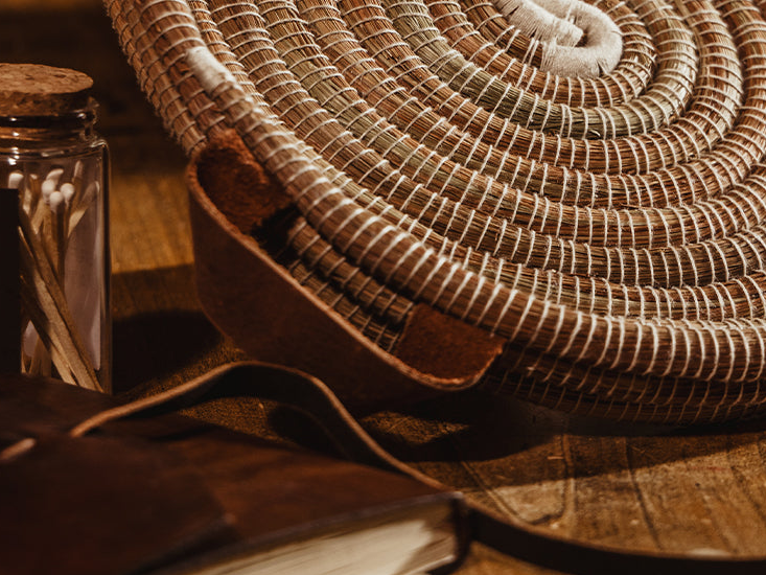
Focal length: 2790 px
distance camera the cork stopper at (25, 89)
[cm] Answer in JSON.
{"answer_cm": 78}
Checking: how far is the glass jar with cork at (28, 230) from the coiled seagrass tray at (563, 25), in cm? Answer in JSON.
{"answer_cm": 17}
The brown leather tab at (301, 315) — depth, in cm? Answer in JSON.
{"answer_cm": 73}
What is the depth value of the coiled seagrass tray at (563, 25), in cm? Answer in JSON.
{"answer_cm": 83}
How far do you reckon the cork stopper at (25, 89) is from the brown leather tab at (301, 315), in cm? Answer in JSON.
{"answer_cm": 11}
